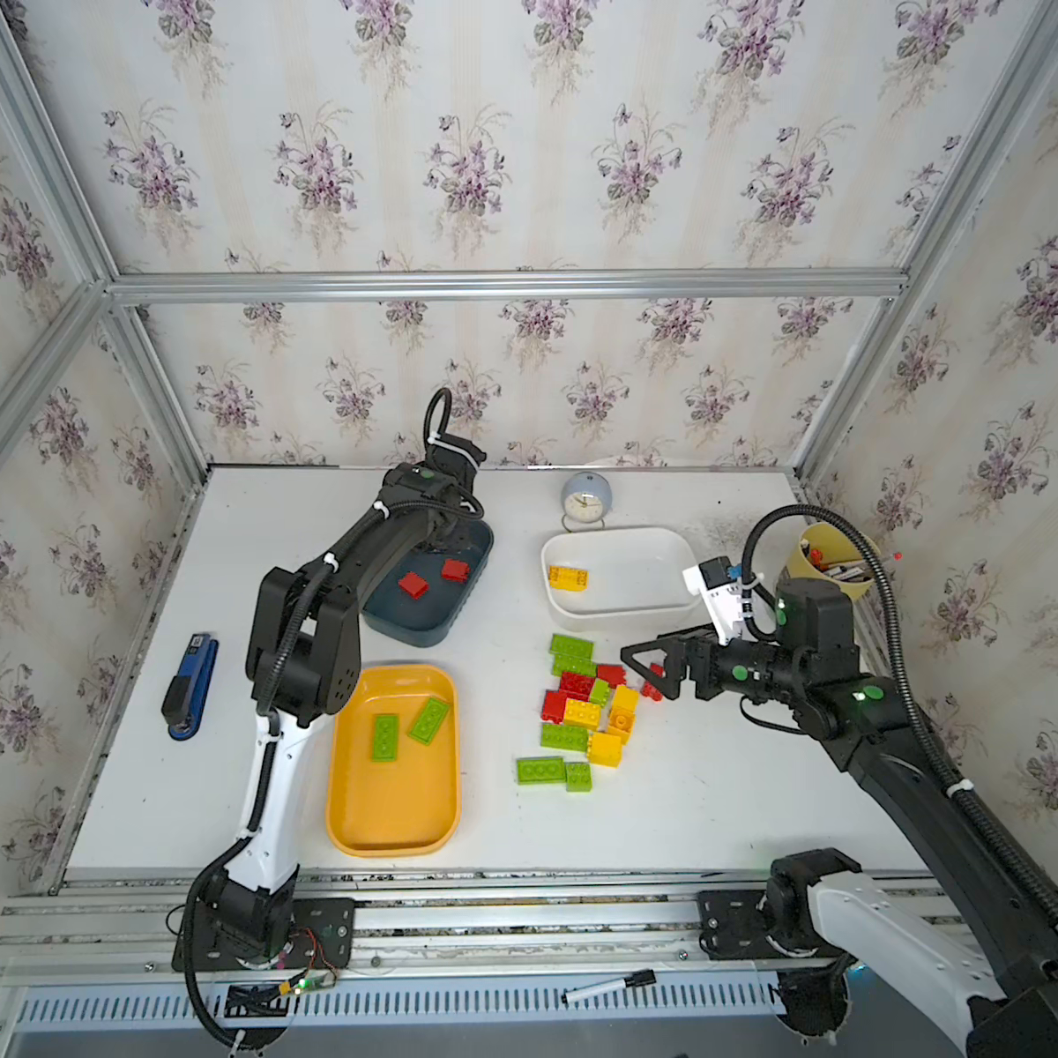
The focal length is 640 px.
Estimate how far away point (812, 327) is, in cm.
108.2
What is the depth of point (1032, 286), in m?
0.803
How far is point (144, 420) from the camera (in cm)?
110.6
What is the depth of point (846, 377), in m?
1.130
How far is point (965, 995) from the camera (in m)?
0.468
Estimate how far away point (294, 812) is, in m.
0.637
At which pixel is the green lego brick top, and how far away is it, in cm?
(567, 654), 98.0 cm
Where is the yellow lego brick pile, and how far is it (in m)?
(604, 748), 0.865 m
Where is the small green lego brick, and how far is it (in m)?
(580, 775), 0.851 m
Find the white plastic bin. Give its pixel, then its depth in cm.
(608, 579), 109.0 cm
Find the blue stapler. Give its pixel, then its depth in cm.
(183, 704), 89.2 cm
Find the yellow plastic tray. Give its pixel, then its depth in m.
(395, 735), 0.910 m
